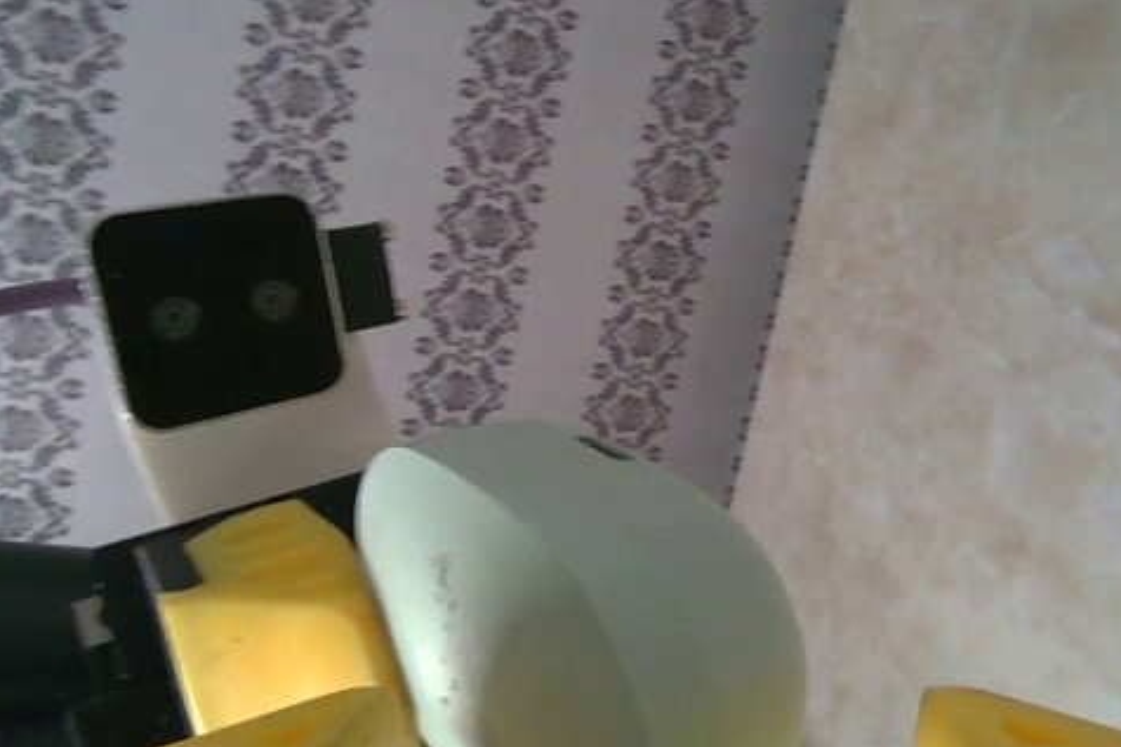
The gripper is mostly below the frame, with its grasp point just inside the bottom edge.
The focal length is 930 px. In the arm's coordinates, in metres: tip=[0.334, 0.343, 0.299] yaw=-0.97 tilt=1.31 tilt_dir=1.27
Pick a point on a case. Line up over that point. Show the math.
Case: at (582, 644)
Where the gripper would land: (661, 732)
Error right in the image ≈ 0.011 m, ignoring height (the point only appears left of the landing spot because of the viewpoint)
Error up in the image ≈ 0.007 m
Image right, in the arm's axes = (cos(yaw), sin(yaw)) = (cos(-0.97), sin(-0.97)) = (0.565, -0.825)
Image up, in the arm's axes = (-sin(yaw), cos(yaw)) = (0.825, 0.565)
Move = error right * image right + error up * image up = 0.011 * (0.565, -0.825) + 0.007 * (0.825, 0.565) = (0.012, -0.005) m
Target = tip + move = (0.334, 0.343) + (0.012, -0.005) = (0.346, 0.338) m
Distance to move = sqrt(0.012^2 + (-0.005)^2) = 0.013 m
Lined up to begin with (within 0.02 m)? 0.013 < 0.02, so yes
